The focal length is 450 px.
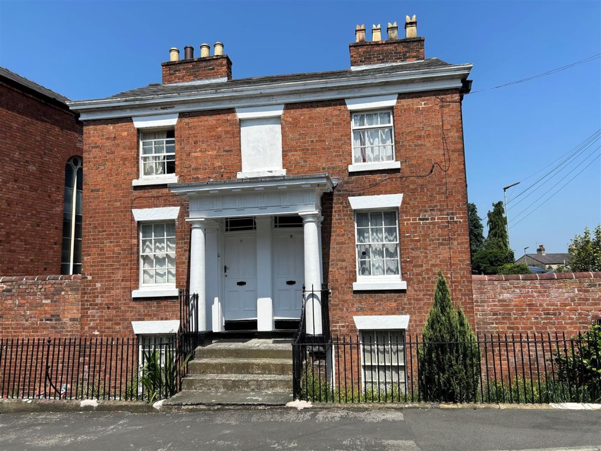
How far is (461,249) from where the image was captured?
32.0 feet

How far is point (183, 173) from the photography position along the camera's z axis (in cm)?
1103

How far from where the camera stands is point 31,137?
13.7 metres

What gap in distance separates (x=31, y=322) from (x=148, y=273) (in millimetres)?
3029

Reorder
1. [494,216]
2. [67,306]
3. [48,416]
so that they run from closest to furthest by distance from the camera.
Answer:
[48,416]
[67,306]
[494,216]

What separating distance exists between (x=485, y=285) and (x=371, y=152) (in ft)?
12.8

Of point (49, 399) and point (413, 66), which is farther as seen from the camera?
point (413, 66)

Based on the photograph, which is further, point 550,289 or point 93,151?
point 93,151

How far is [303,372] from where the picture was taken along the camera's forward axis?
8.75m

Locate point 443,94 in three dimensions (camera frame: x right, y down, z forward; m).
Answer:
(3.25, -2.97, 10.15)

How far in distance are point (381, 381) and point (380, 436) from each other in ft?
12.7

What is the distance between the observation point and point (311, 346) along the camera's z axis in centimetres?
926

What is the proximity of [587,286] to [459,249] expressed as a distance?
2.58m

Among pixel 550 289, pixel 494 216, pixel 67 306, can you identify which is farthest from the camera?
pixel 494 216

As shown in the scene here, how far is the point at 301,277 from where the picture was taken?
35.0ft

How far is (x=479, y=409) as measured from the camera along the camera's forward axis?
7.20 metres

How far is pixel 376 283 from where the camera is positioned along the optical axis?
32.7ft

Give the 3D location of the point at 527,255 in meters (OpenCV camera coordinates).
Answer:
(34.49, 4.49, 67.69)

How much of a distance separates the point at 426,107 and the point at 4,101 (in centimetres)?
1185

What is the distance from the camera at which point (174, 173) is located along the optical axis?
1122 centimetres

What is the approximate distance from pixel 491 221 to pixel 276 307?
129ft

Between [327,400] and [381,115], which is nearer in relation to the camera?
[327,400]

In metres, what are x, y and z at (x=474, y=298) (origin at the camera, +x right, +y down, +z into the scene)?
(3.75, 1.56, 9.61)
